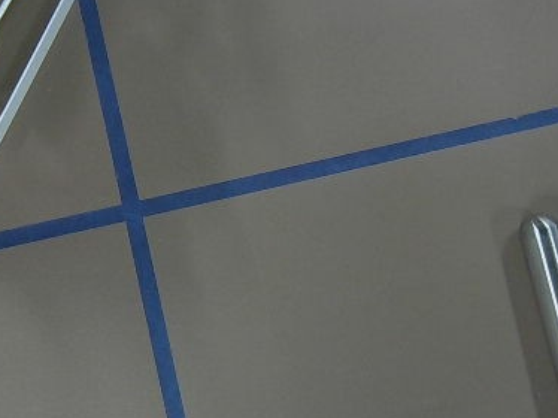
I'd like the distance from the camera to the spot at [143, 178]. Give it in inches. 16.0 in
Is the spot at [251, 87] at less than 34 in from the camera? Yes
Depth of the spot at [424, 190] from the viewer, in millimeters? 406 mm
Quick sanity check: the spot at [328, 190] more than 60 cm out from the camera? No
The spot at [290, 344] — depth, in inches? 15.9 in
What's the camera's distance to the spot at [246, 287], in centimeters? 40.5 cm
